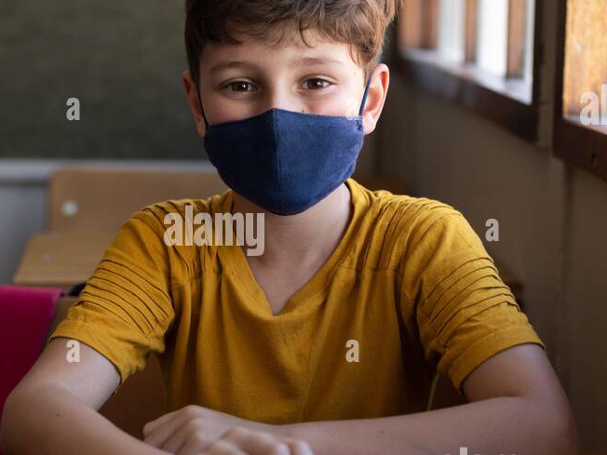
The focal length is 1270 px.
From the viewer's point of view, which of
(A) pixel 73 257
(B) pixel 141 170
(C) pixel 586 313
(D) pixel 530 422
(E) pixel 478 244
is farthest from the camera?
(B) pixel 141 170

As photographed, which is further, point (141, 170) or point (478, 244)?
point (141, 170)

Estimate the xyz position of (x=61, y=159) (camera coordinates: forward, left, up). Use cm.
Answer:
(295, 56, 16)

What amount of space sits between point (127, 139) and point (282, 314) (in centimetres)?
168

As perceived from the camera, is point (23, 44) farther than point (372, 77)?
Yes

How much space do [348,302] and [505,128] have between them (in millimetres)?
747

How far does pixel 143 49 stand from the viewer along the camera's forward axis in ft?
9.59

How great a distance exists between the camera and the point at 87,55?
2917 mm

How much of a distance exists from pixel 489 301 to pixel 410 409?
214 mm

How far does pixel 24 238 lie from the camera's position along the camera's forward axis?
293 cm

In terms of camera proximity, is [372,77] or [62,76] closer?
[372,77]

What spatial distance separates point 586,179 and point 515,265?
379mm

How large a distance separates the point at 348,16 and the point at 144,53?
1650mm

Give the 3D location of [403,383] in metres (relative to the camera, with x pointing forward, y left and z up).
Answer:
(1.37, -0.11, -0.17)

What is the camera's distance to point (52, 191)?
2714 millimetres

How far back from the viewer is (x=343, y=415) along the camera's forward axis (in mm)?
1346

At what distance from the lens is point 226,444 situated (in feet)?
3.12

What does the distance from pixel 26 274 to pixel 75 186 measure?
61 centimetres

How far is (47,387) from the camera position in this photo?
116 cm

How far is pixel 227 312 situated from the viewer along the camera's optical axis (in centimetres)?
136

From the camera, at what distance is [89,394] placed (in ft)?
3.94

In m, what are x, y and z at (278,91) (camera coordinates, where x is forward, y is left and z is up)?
(1.30, 0.03, 0.14)

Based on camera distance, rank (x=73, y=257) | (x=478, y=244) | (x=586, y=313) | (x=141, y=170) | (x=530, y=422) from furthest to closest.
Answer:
(x=141, y=170) > (x=73, y=257) > (x=586, y=313) > (x=478, y=244) > (x=530, y=422)
